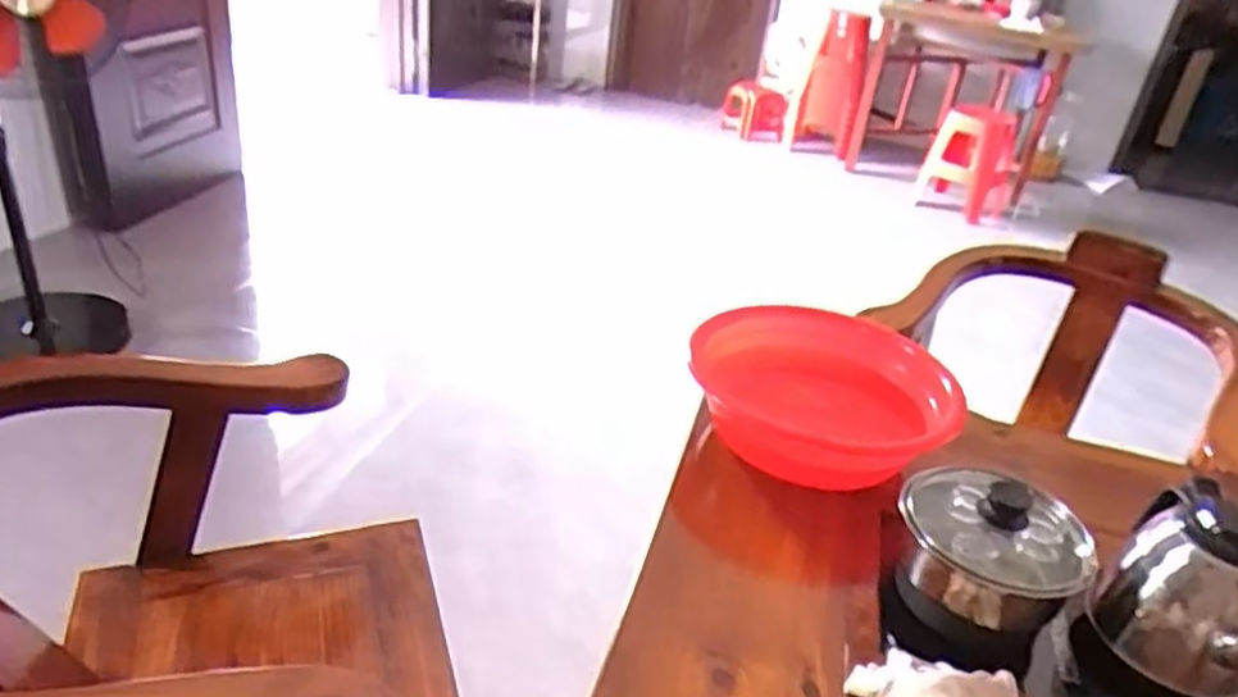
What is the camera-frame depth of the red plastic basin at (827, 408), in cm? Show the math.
Edges: (688, 365), (965, 426)
Physical size across the view ≈ 33.2 cm
Apparent size = √((965 - 688)² + (426 - 365)²) = 284 px
Focal length ≈ 840 px
Distance from the camera = focal length × physical size / apparent size = 840 × 33.2 / 284 = 98.2 cm
